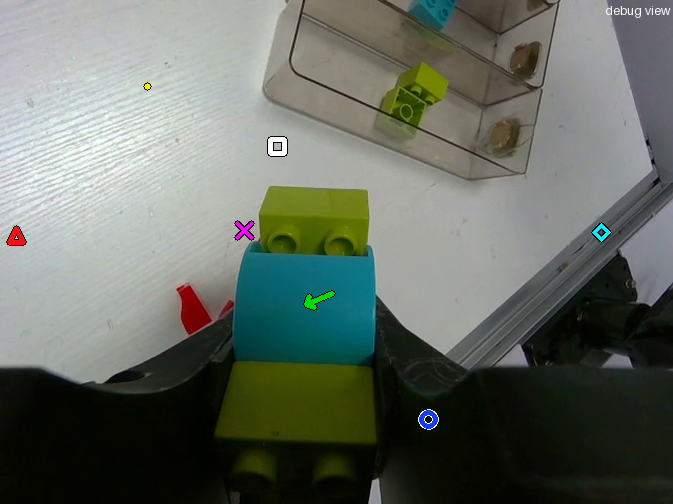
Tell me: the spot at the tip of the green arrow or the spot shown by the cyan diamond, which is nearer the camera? The spot at the tip of the green arrow
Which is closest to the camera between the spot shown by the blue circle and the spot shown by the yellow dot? The spot shown by the blue circle
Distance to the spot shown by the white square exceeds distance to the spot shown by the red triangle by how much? 7.1 centimetres
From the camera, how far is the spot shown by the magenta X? 32.1 centimetres
